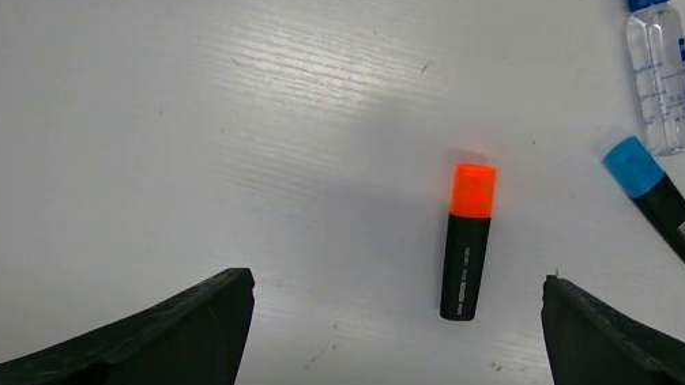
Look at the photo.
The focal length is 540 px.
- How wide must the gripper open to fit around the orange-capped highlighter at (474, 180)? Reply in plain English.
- 26mm wide.
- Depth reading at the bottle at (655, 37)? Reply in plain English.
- The bottle at (655, 37) sits about 318mm away.
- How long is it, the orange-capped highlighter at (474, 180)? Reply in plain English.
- It's about 105mm long.
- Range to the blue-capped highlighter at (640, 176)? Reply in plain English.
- 346mm from the camera.
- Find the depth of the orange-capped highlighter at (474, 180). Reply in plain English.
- Roughly 341mm.
